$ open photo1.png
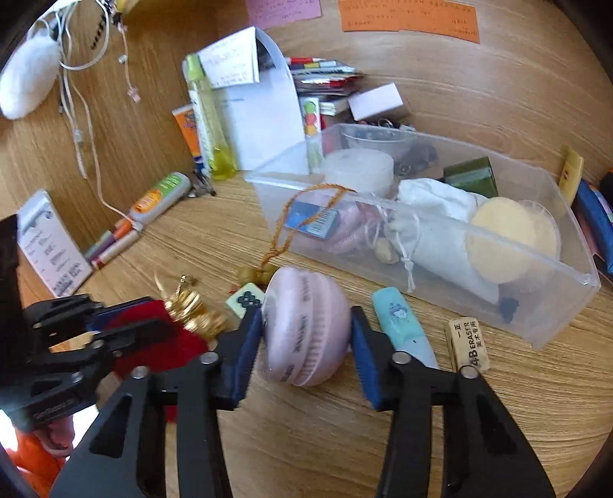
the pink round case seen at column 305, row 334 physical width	3.9 centimetres
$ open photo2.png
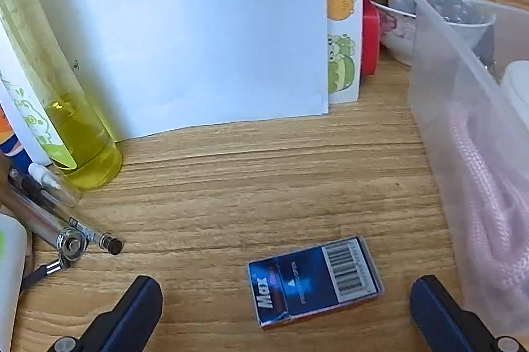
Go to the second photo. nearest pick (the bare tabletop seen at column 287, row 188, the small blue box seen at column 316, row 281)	The small blue box
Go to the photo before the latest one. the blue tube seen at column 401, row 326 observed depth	13.0 centimetres
